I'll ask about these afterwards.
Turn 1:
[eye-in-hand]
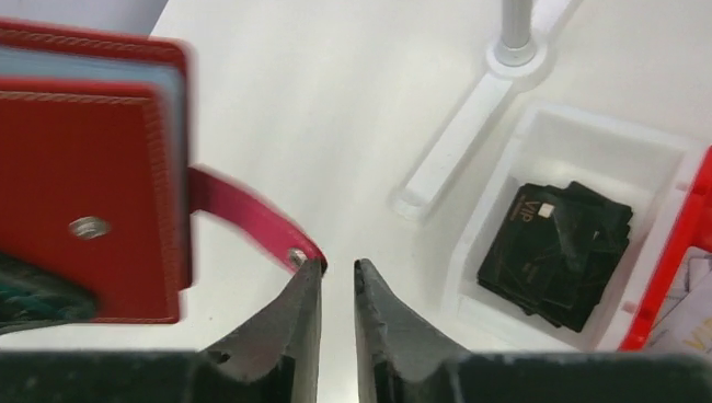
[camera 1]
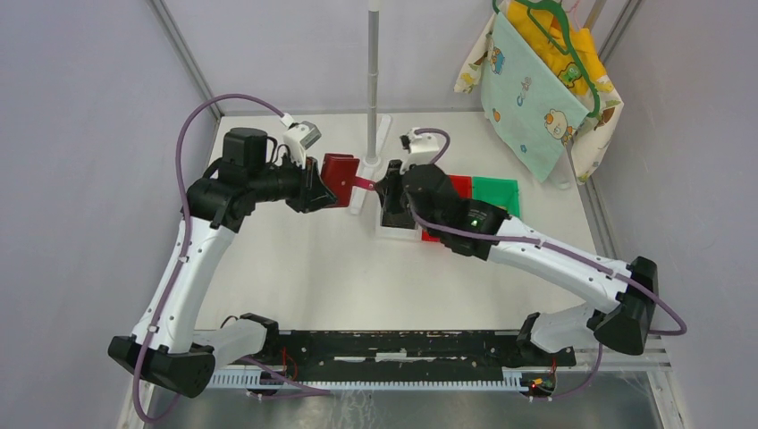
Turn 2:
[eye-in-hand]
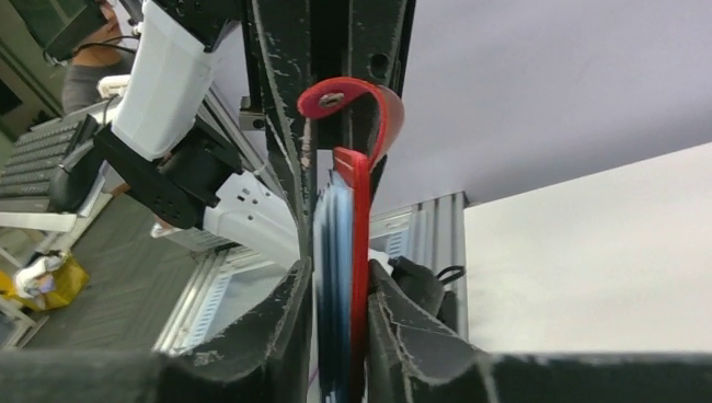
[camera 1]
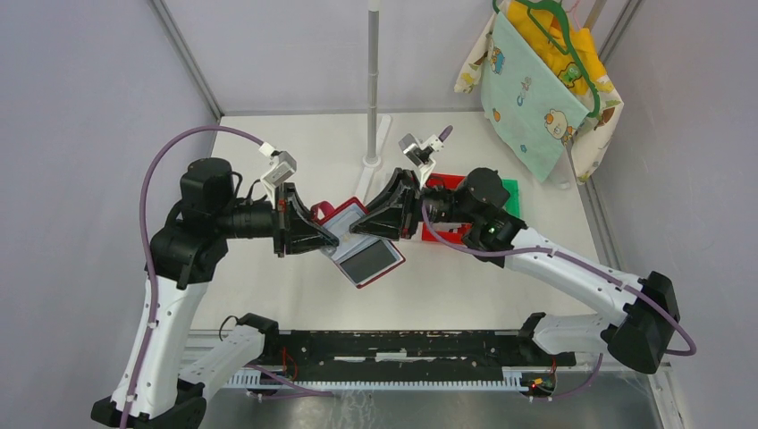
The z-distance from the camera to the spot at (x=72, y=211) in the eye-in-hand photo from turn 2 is 21.8 inches.
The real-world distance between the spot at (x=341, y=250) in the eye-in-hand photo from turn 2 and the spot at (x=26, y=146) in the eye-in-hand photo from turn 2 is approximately 33.2 inches.
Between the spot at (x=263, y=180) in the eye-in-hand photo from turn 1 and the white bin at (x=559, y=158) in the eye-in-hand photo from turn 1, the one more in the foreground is the white bin at (x=559, y=158) in the eye-in-hand photo from turn 1.
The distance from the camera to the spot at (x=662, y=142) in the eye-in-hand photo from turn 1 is 13.0 inches.
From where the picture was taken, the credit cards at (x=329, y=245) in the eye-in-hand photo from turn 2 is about 4.6 inches away.
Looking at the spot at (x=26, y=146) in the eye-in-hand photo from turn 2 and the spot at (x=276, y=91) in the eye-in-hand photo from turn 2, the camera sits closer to the spot at (x=276, y=91) in the eye-in-hand photo from turn 2.
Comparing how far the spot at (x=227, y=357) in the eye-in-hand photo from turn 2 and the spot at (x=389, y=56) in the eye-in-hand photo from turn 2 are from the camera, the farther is the spot at (x=389, y=56) in the eye-in-hand photo from turn 2.
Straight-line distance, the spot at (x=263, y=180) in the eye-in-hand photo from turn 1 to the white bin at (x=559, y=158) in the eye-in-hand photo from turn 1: 11.7 inches.
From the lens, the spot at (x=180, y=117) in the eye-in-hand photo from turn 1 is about 5.2 inches away.
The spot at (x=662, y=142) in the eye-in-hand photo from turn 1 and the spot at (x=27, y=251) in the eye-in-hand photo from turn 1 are 14.5 inches apart.
